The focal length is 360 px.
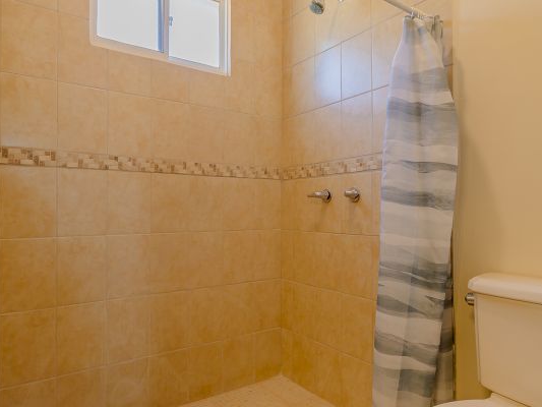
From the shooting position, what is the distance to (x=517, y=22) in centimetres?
114

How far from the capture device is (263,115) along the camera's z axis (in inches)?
83.7

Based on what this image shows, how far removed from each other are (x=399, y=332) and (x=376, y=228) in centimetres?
51

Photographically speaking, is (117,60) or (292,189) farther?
(292,189)

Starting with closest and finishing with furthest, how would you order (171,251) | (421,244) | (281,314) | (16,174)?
(421,244) → (16,174) → (171,251) → (281,314)

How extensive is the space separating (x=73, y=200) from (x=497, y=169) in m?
1.67

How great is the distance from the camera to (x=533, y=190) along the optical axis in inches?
43.3

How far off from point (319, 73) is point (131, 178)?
1102 mm

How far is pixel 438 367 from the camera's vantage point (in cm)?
127

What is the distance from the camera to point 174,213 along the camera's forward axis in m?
1.84

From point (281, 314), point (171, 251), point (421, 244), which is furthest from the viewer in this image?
point (281, 314)

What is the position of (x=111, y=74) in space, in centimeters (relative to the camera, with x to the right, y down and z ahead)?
(-73, -59, 169)

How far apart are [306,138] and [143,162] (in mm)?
865

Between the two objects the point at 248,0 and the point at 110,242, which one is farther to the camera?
the point at 248,0

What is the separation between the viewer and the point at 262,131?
6.97 ft

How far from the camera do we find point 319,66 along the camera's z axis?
193 cm

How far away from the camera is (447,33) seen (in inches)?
52.5

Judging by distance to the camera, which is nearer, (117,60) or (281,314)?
(117,60)

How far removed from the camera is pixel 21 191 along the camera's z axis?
4.98 ft

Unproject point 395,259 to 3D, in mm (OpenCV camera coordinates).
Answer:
(436, 198, 1254)

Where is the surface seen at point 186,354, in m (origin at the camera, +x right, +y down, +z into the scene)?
(-0.43, 0.77, 1.87)

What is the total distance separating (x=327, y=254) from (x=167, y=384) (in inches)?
40.6

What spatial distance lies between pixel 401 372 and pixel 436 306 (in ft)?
0.86
